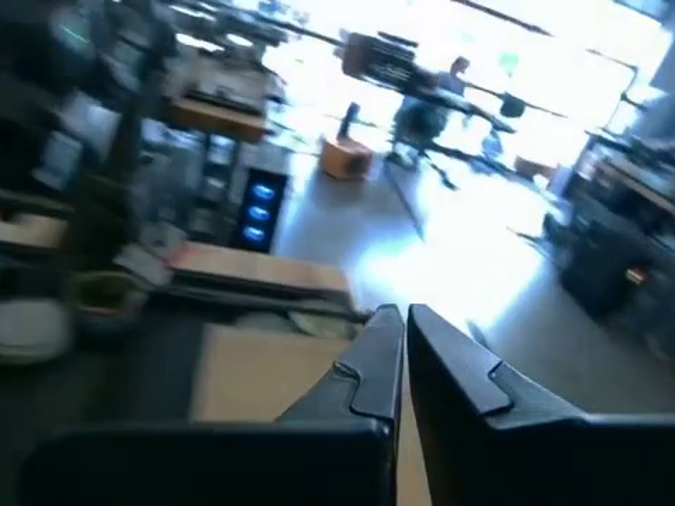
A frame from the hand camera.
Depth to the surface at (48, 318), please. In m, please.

0.581 m.

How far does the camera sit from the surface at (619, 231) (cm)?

313.5 cm.

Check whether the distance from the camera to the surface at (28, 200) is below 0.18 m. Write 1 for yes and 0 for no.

0

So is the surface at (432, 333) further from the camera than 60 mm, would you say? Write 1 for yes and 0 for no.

1

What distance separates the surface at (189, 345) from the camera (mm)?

644 mm.

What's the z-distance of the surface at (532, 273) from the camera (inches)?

137.1 in.

